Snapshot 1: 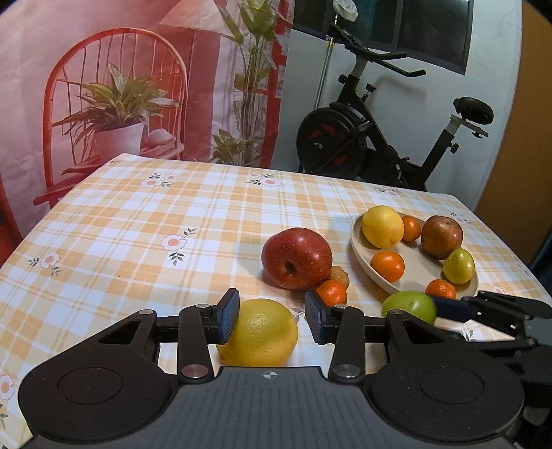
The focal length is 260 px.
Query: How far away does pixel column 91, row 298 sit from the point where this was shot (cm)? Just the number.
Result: 20.2
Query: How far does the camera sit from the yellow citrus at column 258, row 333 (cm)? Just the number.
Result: 15.4
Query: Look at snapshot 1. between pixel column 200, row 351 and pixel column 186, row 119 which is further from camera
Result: pixel column 186, row 119
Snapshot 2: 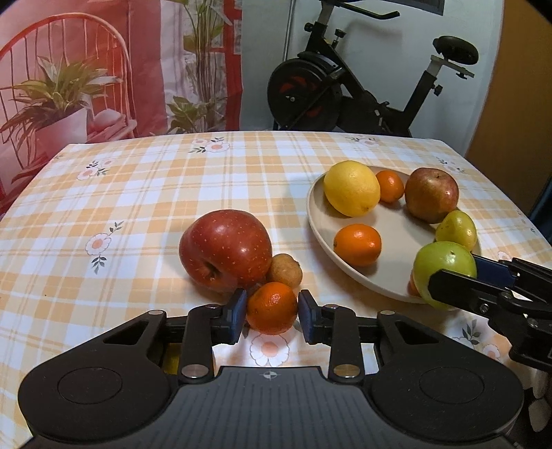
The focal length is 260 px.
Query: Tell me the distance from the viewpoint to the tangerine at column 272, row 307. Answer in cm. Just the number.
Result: 14.8
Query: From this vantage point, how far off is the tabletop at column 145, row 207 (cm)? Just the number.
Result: 26.3
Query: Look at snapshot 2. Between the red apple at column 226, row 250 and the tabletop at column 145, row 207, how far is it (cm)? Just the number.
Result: 15.8
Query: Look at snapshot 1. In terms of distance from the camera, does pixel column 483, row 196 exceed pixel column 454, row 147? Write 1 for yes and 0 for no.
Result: 0
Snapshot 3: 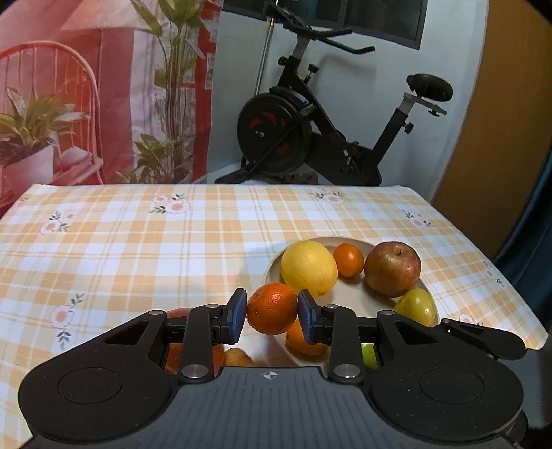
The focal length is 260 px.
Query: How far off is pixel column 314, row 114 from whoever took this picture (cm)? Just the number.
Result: 113.5
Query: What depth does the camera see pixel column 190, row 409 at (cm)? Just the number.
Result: 4.4
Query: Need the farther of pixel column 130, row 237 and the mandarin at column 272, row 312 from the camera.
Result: pixel column 130, row 237
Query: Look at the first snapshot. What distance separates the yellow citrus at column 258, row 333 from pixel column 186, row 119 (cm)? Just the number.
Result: 69.3
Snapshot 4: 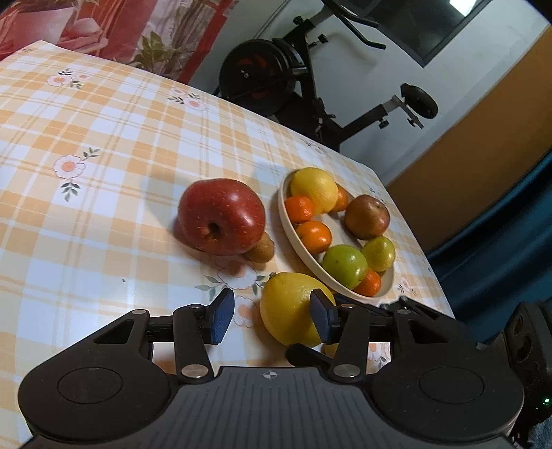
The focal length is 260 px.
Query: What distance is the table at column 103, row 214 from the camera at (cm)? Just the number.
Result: 16.8
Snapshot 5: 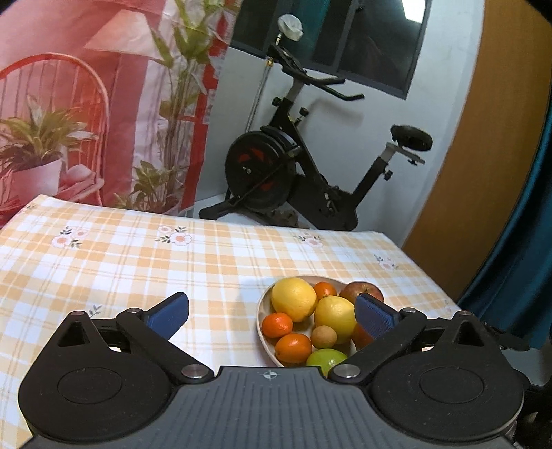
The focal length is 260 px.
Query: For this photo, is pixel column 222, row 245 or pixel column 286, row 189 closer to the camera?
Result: pixel column 222, row 245
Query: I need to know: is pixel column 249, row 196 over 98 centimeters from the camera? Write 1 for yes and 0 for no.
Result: 1
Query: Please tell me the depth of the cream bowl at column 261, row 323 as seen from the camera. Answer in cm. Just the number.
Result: 28.8
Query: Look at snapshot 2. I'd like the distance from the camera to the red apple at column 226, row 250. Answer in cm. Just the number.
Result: 15.8
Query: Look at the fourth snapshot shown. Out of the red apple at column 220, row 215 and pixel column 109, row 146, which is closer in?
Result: red apple at column 220, row 215
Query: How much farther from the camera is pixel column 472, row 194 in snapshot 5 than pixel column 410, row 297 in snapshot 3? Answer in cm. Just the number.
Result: 43.4
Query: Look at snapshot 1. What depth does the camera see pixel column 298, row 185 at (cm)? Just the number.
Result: 46.6
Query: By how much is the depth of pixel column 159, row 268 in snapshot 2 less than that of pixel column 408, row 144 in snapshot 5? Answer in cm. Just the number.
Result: 76.0
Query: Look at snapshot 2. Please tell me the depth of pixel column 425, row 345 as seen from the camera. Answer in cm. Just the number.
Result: 6.1
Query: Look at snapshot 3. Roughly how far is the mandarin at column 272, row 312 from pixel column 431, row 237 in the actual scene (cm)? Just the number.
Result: 38.3
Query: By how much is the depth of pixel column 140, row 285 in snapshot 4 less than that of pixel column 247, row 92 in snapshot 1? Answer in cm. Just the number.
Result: 65.8
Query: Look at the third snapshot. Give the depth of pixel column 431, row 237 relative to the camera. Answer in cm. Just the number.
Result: 39.6
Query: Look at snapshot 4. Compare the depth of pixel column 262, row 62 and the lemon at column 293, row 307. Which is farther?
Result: pixel column 262, row 62
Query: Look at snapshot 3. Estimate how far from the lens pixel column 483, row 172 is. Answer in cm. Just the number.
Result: 57.5
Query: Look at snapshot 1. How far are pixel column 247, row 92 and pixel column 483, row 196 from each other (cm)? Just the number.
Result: 91.8
